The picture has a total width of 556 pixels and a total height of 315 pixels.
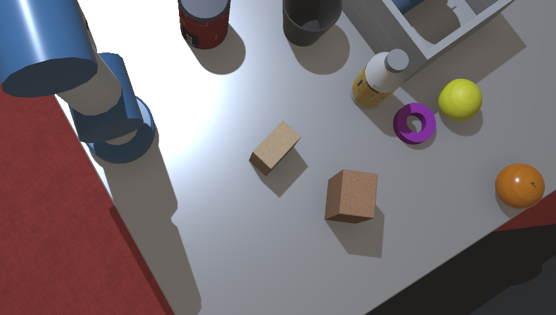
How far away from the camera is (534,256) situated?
1.216m

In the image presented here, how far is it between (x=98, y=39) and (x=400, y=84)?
0.460 metres

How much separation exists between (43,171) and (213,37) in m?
0.949

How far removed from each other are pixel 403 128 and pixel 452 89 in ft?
0.307

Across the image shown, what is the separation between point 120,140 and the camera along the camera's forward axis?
2.603 ft

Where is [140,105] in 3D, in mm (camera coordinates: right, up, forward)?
(-199, 76, 831)

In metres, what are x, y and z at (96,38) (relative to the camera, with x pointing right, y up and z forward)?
(-0.279, 0.182, 0.877)

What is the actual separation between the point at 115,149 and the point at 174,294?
224 millimetres

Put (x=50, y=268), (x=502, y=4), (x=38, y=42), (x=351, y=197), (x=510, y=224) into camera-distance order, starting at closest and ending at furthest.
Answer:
(x=38, y=42), (x=351, y=197), (x=502, y=4), (x=50, y=268), (x=510, y=224)

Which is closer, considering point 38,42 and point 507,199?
point 38,42

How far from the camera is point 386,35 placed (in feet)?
2.842

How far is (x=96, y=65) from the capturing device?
1.591ft

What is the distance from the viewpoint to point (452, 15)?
96.0 centimetres

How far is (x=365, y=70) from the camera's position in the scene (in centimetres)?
82.6

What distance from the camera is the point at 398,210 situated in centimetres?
88.7

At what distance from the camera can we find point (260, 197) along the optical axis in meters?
0.863

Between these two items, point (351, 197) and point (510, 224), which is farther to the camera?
point (510, 224)

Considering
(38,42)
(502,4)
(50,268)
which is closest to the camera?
(38,42)

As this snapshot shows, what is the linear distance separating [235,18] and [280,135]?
0.226 meters

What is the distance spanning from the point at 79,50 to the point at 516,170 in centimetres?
66.6

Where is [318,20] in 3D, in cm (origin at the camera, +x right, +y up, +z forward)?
(6.6, 22.1, 92.1)

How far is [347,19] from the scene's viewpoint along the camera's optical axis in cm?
93.7
